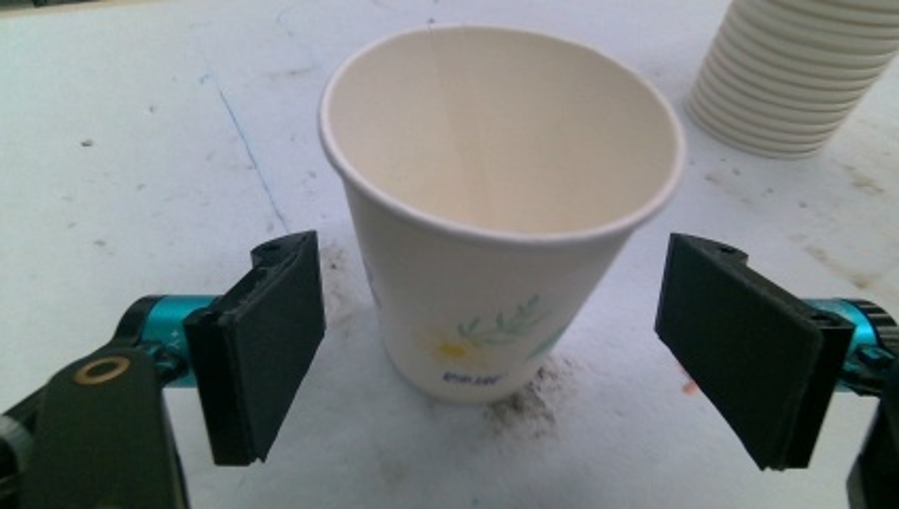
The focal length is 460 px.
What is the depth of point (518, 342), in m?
0.10
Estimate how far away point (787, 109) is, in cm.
21.0
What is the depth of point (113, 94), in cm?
23.0
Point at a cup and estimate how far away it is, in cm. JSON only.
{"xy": [503, 143], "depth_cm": 12.4}
